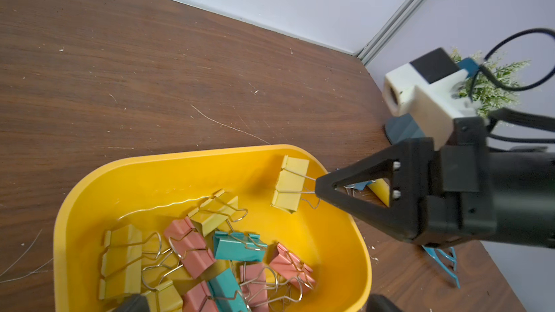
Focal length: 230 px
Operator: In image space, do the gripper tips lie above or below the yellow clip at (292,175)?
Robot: Below.
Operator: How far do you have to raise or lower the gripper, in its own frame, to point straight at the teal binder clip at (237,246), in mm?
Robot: Down by 77 millimetres.
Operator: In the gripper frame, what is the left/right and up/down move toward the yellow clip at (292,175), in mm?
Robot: Right by 39 millimetres; down by 20 millimetres.
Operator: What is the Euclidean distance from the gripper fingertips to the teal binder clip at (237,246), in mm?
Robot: 131 millimetres.
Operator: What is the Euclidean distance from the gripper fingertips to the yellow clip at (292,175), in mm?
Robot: 145 millimetres.
